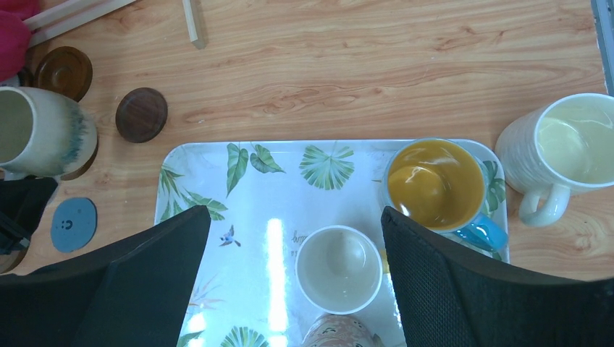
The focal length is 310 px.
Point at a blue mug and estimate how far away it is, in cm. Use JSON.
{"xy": [434, 182], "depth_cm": 37.2}
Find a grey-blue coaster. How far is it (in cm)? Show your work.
Position in the image: (73, 224)
Opposite edges: (73, 198), (73, 250)
Size in the image = 250 - 198 = 52 px
Real size: about 8.1 cm
Distance from the camera = focal length * real size / size in the image = 310 * 8.1 / 52 = 48.3 cm
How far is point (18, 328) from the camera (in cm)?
5.6
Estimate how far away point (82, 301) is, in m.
0.066
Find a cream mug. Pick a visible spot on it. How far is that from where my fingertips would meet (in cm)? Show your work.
Where the fingertips would meet: at (291, 212), depth: about 14.9 cm
Cream mug: at (48, 129), depth: about 32.4 cm
Forward = object depth - fingertip depth = 32.4 - 14.9 = 17.5 cm
Right of the fingertips: about -26.3 cm
Down from the fingertips: about -6.4 cm
Distance = sqrt(forward^2 + right^2 + down^2) = sqrt(17.5^2 + (-26.3)^2 + (-6.4)^2) = 32.2 cm
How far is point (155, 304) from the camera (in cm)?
9.8
